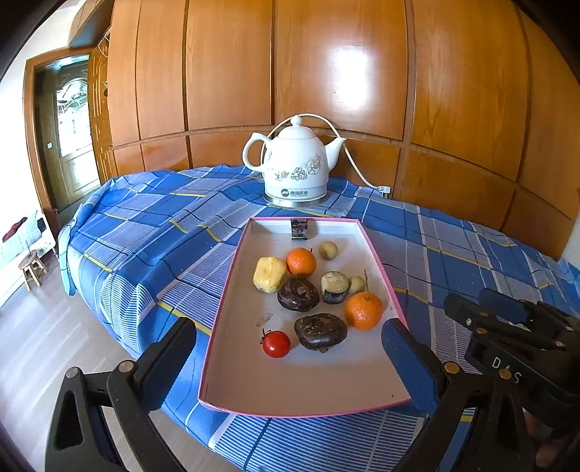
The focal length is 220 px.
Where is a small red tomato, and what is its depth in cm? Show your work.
Pixel: (276, 343)
Opposite edges: (259, 342), (291, 345)
Size in the image = sqrt((291 - 259)^2 + (345 - 342)^2) = 32 px
Real size: about 2.9 cm
Distance = focal length * real size / size in the image = 220 * 2.9 / 32 = 19.9 cm
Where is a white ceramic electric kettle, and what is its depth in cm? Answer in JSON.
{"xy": [294, 163], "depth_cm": 42.9}
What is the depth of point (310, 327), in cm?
19.5
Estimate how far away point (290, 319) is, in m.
0.238
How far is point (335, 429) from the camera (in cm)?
14.3
